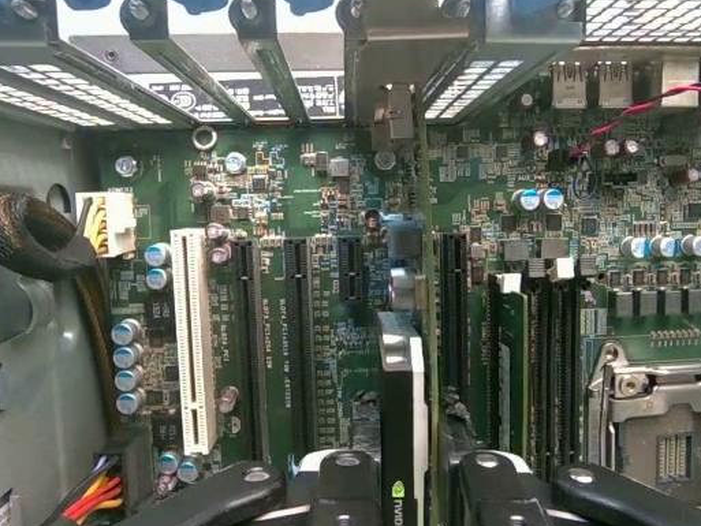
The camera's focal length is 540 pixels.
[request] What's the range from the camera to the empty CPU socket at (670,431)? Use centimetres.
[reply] 22.1 centimetres
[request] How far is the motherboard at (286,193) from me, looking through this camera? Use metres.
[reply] 0.213 metres
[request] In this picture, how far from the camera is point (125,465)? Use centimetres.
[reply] 20.1 centimetres
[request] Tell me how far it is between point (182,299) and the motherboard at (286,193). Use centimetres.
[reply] 5.6 centimetres
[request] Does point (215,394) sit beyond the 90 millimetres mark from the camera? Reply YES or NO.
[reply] YES
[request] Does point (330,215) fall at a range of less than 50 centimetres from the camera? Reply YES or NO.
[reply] YES
